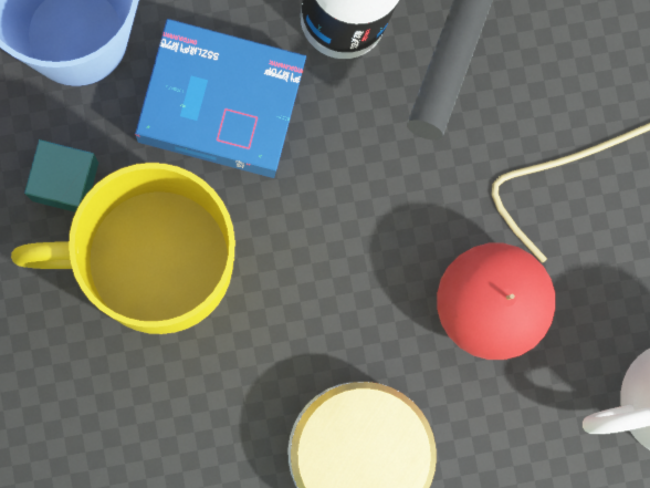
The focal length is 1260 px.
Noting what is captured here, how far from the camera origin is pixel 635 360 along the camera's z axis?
0.782 metres

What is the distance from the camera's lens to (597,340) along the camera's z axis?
2.567 feet

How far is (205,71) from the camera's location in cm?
75.1

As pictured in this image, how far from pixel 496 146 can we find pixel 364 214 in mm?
94

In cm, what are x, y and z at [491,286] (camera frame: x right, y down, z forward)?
(9.4, 2.4, 71.7)

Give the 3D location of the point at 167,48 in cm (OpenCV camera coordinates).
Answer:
(-9.4, -11.7, 75.1)

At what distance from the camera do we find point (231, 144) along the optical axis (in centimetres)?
74.8

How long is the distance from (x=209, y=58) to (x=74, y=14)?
93 mm

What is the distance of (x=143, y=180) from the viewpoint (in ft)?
2.362

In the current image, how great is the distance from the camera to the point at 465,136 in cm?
79.0

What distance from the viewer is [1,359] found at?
750 mm

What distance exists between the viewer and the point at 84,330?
29.78 inches

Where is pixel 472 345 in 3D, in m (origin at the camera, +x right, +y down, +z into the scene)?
(0.085, 0.059, 0.730)

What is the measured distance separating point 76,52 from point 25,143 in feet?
0.209

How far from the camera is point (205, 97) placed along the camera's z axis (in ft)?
2.459
